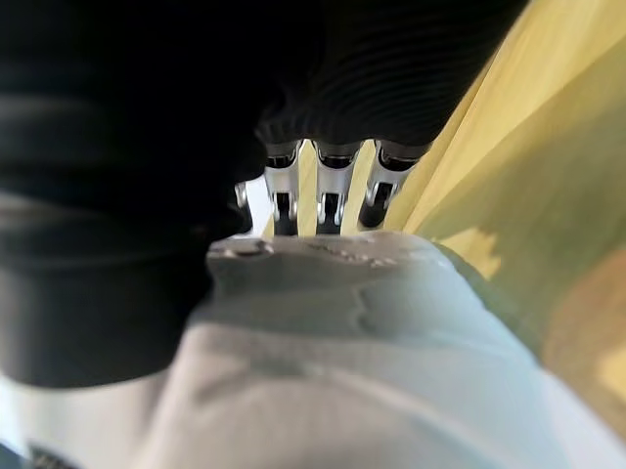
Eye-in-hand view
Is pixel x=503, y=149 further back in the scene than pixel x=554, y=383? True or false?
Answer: true
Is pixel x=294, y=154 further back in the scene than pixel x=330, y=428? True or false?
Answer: true
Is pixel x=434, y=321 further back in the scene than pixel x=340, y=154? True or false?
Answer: false
